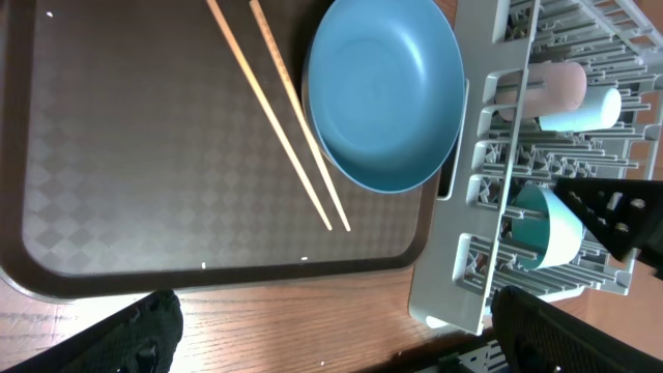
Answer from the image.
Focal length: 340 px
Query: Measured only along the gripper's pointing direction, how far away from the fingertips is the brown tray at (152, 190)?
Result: 17 centimeters
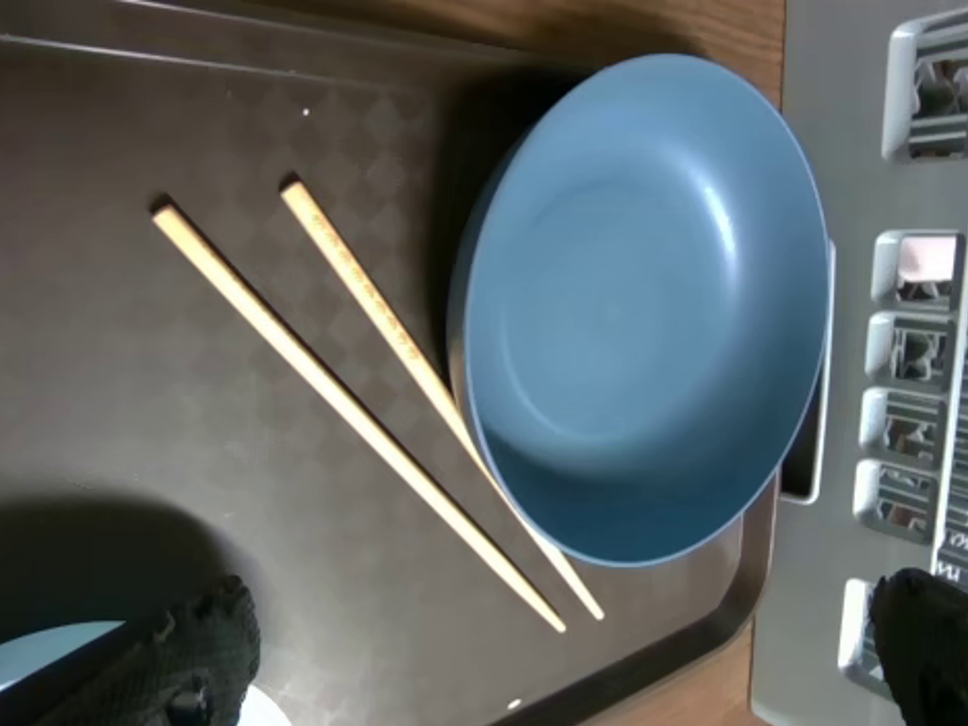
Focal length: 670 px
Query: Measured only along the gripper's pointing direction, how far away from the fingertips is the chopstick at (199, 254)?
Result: 13 centimeters
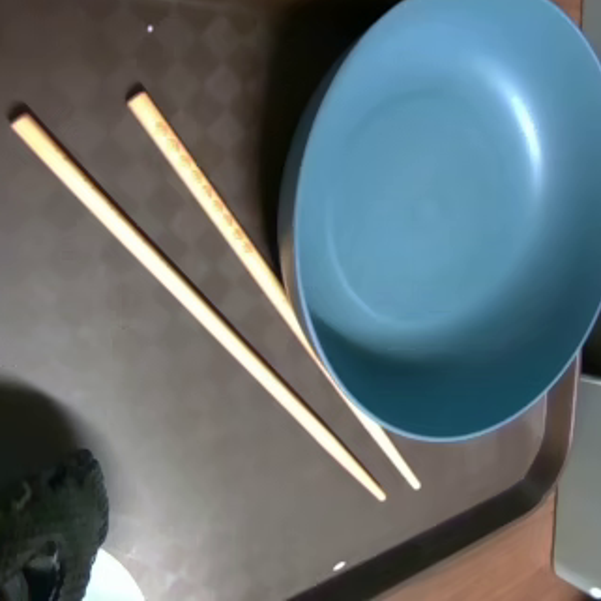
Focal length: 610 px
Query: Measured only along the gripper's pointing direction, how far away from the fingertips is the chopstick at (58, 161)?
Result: 13 centimeters
